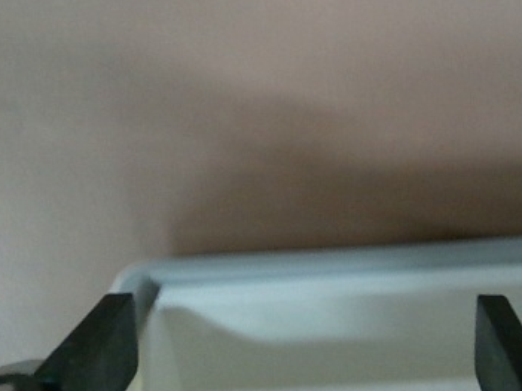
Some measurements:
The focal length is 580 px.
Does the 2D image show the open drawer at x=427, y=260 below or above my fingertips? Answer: Above
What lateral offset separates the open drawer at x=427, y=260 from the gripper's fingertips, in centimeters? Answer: 5.1 cm right
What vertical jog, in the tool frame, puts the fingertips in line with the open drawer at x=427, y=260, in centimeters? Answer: 2.1 cm down
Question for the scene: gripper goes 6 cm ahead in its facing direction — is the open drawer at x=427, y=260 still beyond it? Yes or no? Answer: Yes
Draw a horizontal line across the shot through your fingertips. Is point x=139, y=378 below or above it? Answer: Below
